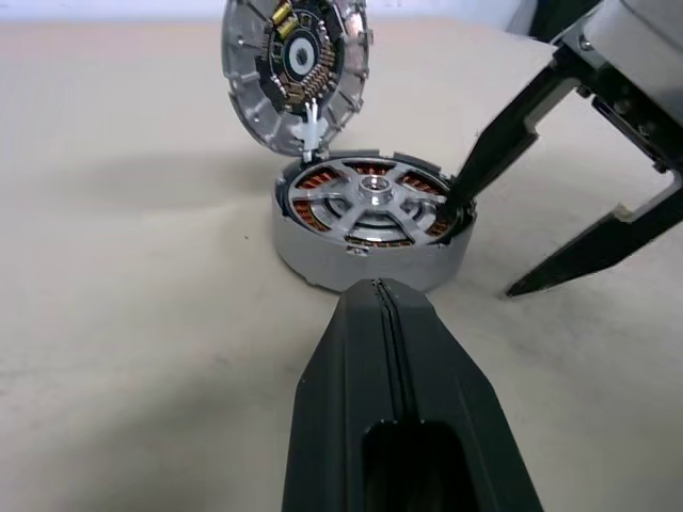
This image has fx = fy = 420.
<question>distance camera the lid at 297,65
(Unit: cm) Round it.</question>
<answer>about 20cm</answer>
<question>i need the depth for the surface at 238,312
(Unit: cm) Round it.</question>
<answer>about 17cm</answer>
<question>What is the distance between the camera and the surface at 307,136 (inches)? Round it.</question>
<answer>about 8in</answer>
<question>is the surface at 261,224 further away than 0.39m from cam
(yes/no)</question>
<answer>no</answer>
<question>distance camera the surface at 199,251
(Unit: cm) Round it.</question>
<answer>about 19cm</answer>
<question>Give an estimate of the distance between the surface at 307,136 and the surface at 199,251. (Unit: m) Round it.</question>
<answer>about 0.08m</answer>
